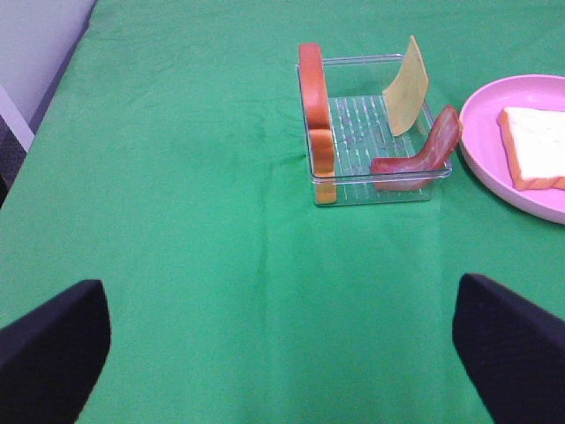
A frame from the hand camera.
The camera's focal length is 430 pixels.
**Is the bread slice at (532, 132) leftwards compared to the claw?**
nope

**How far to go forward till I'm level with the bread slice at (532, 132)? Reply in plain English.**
Along the tool axis, the bread slice at (532, 132) sits beyond the tool tip by 0.346 m.

